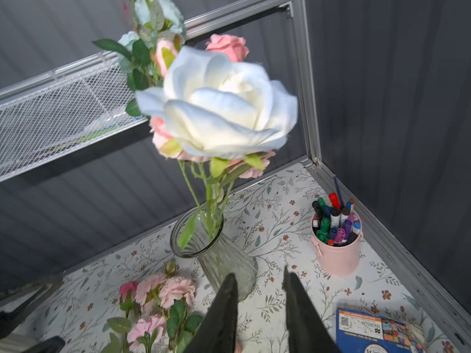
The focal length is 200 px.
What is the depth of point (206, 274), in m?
0.378
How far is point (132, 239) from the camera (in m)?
0.685
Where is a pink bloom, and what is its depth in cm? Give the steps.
Pixel: (179, 288)
Edges: (159, 293), (194, 290)
Apparent span = sqrt((194 - 159)^2 + (293 - 290)^2) = 35 px
Physical span: about 7.7 cm
Distance = focal length * physical span / apparent span = 200 * 7.7 / 35 = 44.0 cm
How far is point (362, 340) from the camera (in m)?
0.335
